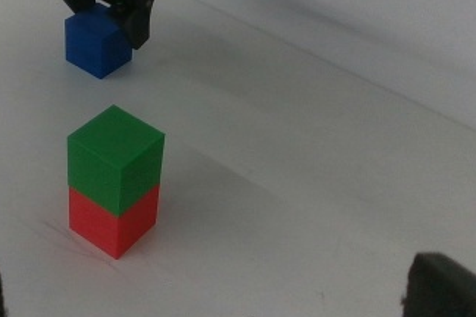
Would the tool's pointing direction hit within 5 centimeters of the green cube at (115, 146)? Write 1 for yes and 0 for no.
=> 0
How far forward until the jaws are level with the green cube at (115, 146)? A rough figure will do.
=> approximately 13 inches
